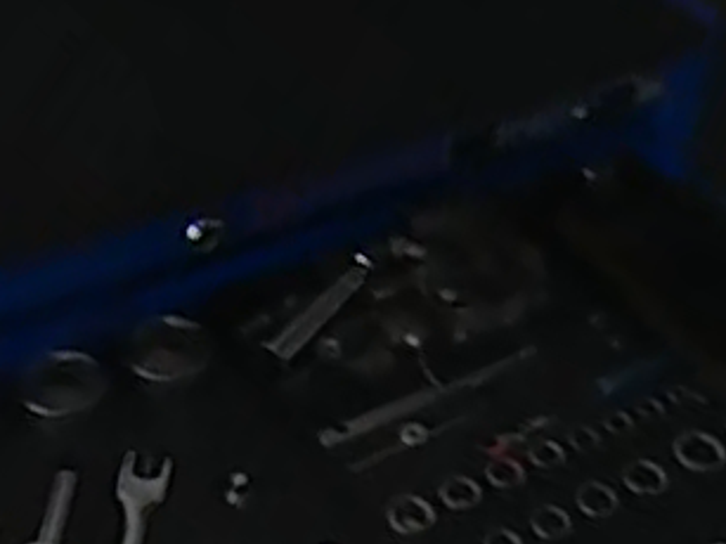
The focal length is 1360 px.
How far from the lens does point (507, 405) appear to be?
0.67 m

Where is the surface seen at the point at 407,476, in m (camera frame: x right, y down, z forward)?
(0.020, 0.091, 0.609)

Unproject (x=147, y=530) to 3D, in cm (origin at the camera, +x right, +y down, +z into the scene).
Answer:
(-9.2, 11.0, 58.9)

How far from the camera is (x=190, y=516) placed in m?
0.60

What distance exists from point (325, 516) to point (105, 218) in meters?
0.20

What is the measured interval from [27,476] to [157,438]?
2.33 inches

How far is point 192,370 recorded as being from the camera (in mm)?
646

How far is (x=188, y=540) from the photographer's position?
0.59 meters

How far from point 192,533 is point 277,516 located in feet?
0.12

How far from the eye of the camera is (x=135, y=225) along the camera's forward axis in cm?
68.7

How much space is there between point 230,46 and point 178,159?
0.17m

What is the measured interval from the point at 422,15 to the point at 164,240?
0.747 ft

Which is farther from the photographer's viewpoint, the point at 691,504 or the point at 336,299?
the point at 336,299

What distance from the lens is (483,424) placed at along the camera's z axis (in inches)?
26.09

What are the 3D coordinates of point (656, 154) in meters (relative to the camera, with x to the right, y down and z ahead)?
(0.169, -0.067, 0.773)

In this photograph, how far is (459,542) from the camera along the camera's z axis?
1.899 ft

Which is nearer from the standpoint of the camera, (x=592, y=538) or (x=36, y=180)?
(x=592, y=538)

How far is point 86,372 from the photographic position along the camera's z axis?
0.64m

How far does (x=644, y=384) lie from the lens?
66.0 cm

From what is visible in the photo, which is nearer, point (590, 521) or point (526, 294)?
point (590, 521)

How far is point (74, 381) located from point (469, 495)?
189mm

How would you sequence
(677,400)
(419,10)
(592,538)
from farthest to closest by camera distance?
(419,10) → (677,400) → (592,538)

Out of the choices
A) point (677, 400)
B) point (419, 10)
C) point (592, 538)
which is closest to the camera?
point (592, 538)
